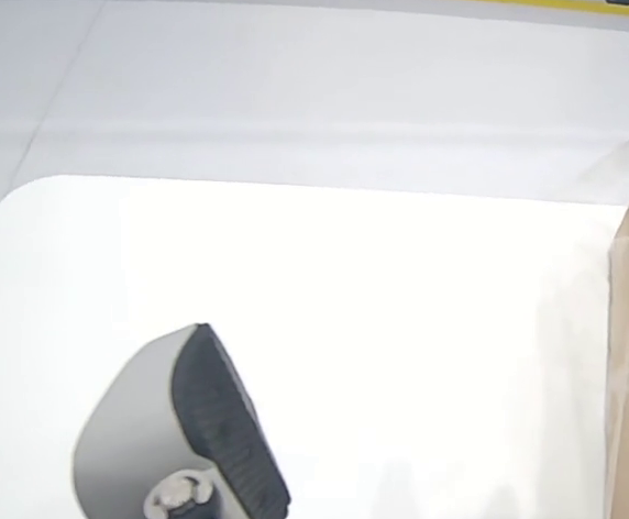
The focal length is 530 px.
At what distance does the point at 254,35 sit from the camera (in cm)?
174.9

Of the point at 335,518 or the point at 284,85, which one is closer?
the point at 335,518

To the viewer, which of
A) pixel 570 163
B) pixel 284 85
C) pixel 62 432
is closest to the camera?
pixel 62 432

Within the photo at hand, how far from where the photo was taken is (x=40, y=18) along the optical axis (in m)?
1.81

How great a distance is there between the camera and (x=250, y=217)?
344 mm

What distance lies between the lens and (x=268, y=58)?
1.66 metres

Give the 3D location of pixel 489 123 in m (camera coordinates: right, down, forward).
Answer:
(0.471, -0.381, 1.436)

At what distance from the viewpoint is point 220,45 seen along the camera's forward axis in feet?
5.59

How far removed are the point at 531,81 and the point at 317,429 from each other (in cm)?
160.9

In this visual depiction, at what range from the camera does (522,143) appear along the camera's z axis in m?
1.37

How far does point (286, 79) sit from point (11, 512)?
146.9 centimetres

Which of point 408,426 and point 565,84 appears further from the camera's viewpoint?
point 565,84

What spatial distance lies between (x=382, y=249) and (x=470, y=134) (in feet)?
3.90

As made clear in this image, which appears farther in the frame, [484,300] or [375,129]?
[375,129]

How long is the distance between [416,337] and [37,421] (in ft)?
0.59

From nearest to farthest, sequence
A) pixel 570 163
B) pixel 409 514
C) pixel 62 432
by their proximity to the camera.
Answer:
pixel 409 514, pixel 62 432, pixel 570 163

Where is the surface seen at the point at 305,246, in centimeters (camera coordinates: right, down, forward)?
(-0.5, -0.7, 32.6)

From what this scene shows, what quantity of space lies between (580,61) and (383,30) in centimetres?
64.8

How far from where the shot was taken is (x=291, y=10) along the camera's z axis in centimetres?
185.2

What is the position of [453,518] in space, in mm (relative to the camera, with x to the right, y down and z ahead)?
(57, 113, 213)

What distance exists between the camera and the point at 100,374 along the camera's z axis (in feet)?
0.92

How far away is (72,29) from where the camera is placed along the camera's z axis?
176.9 centimetres

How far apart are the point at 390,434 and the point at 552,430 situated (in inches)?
3.17
